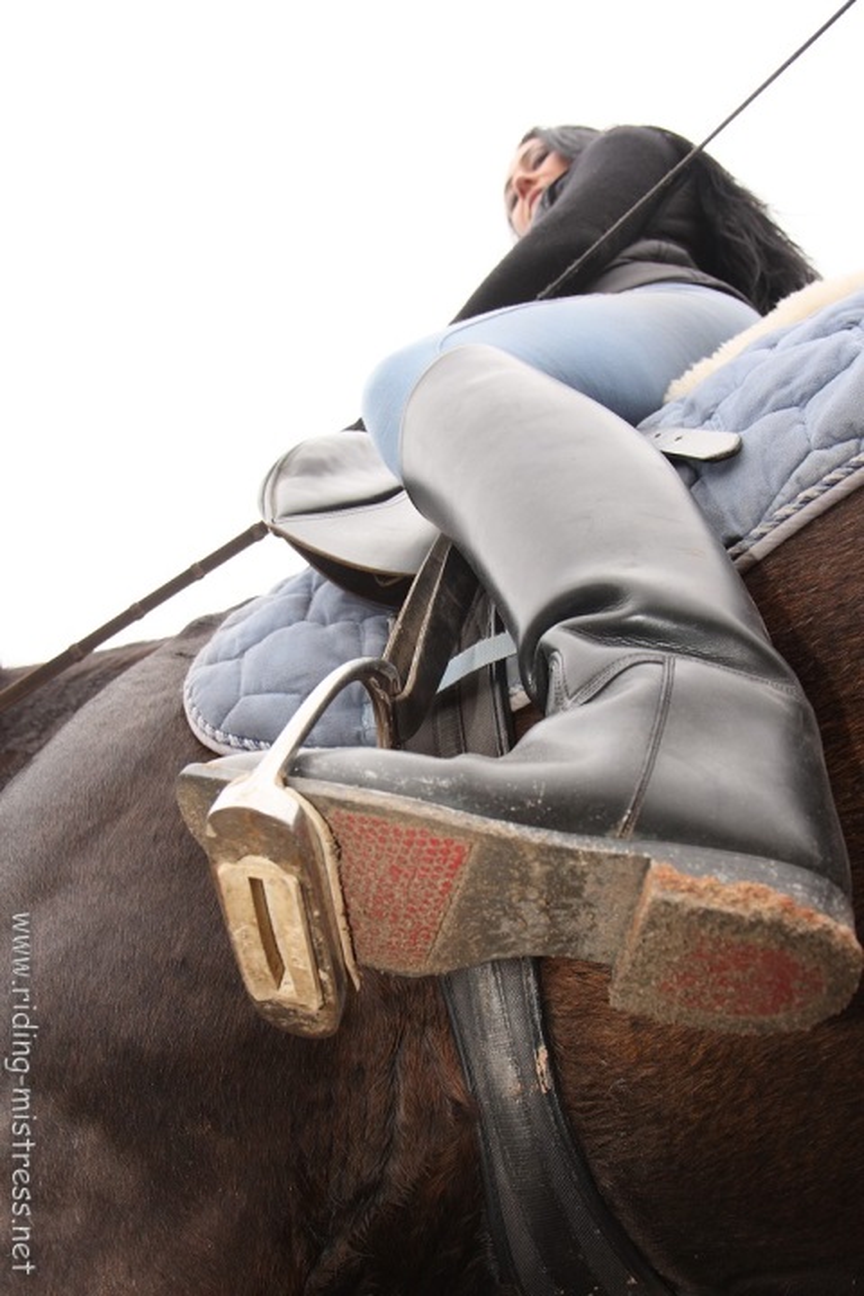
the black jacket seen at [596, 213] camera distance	1.73 meters
